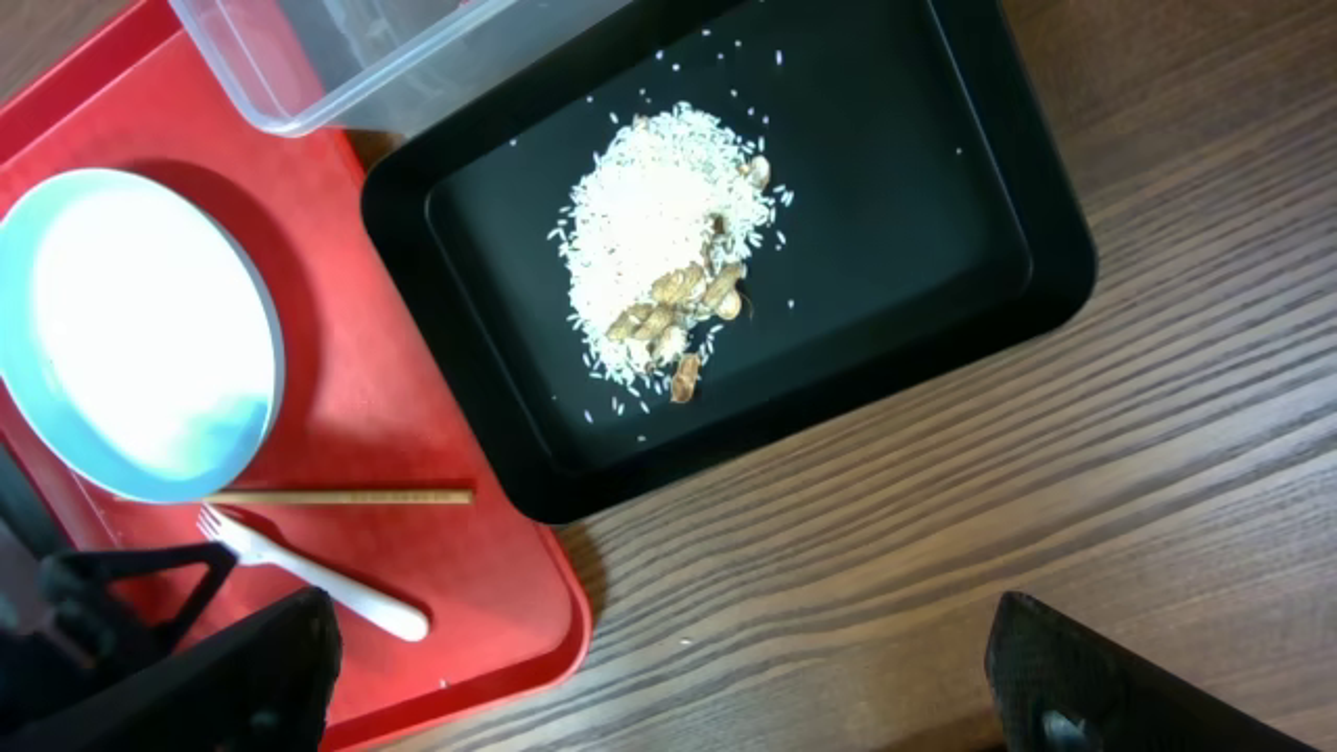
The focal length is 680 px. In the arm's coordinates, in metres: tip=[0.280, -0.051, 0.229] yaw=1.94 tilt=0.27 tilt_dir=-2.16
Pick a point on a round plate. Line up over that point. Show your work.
Round plate: pixel (141, 343)
Going straight down, the gripper lands at: (741, 348)
Error right in the image ≈ -0.343 m
Error up in the image ≈ -0.011 m
Image right, in the arm's axes = (cos(yaw), sin(yaw)) = (cos(1.94), sin(1.94)) = (-0.361, 0.933)
Image up, in the arm's axes = (-sin(yaw), cos(yaw)) = (-0.933, -0.361)
Move = error right × image right + error up × image up = -0.343 × (-0.361, 0.933) + (-0.011) × (-0.933, -0.361) = (0.134, -0.316) m
Target = tip + move = (0.280, -0.051) + (0.134, -0.316) = (0.414, -0.367) m
Length of the move = √(0.134² + (-0.316)²) = 0.343 m
Lined up before the move (within 0.02 m)? 0.343 ≥ 0.02, so no
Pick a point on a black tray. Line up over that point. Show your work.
Black tray: pixel (934, 262)
Going straight down, the gripper lands at: (741, 348)
Error right in the image ≈ 0.083 m
Error up in the image ≈ 0.042 m
Image right, in the arm's axes = (cos(yaw), sin(yaw)) = (cos(1.94), sin(1.94)) = (-0.361, 0.933)
Image up, in the arm's axes = (-sin(yaw), cos(yaw)) = (-0.933, -0.361)
Move = error right × image right + error up × image up = 0.083 × (-0.361, 0.933) + 0.042 × (-0.933, -0.361) = (-0.069, 0.062) m
Target = tip + move = (0.280, -0.051) + (-0.069, 0.062) = (0.211, 0.011) m
Length of the move = √((-0.069)² + 0.062²) = 0.093 m
Lined up before the move (within 0.02 m)? 0.093 ≥ 0.02, so no
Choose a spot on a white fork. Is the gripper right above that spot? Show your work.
White fork: pixel (387, 613)
Going straight down, the gripper lands at: (741, 348)
Error right in the image ≈ -0.198 m
Error up in the image ≈ -0.163 m
Image right, in the arm's axes = (cos(yaw), sin(yaw)) = (cos(1.94), sin(1.94)) = (-0.361, 0.933)
Image up, in the arm's axes = (-sin(yaw), cos(yaw)) = (-0.933, -0.361)
Move = error right × image right + error up × image up = -0.198 × (-0.361, 0.933) + (-0.163) × (-0.933, -0.361) = (0.224, -0.126) m
Target = tip + move = (0.280, -0.051) + (0.224, -0.126) = (0.504, -0.177) m
Length of the move = √(0.224² + (-0.126)²) = 0.257 m
Lined up (within 0.02 m)? 0.257 ≥ 0.02, so no
